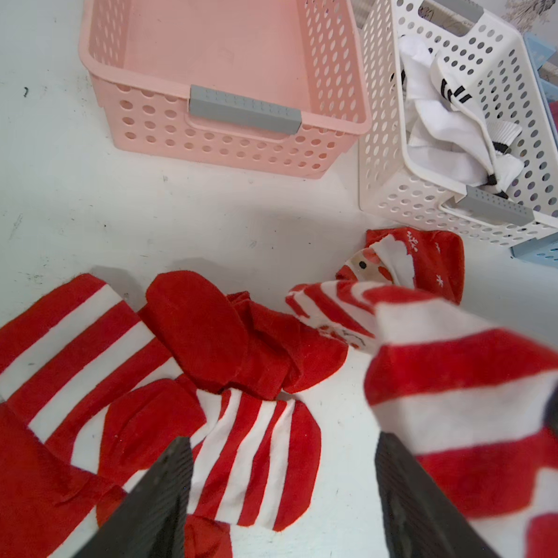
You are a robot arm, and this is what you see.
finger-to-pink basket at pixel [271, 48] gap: 40 cm.
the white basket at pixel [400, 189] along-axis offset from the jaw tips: 23 cm.
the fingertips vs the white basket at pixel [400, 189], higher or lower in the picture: Lower.
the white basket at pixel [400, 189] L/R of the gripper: Right.
